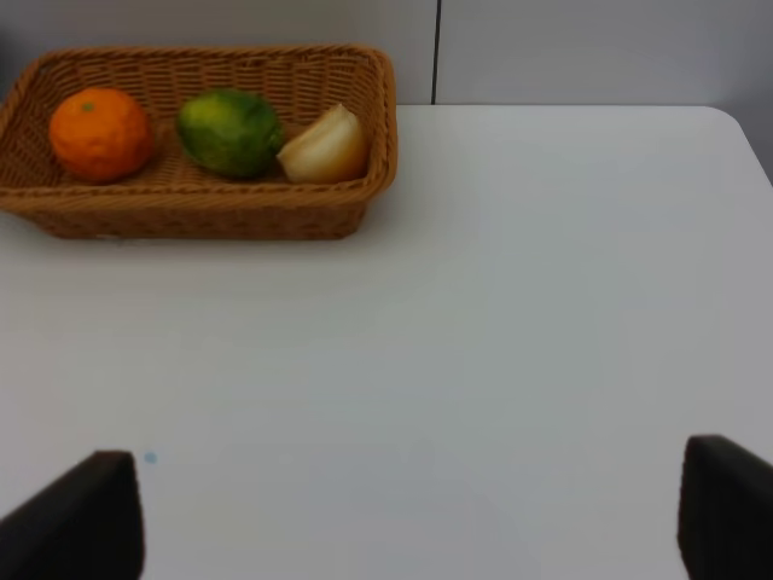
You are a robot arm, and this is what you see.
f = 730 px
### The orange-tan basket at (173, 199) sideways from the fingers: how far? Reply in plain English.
Approximately 14.3 cm to the left.

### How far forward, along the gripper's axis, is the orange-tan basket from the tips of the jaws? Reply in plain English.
37.2 cm more.

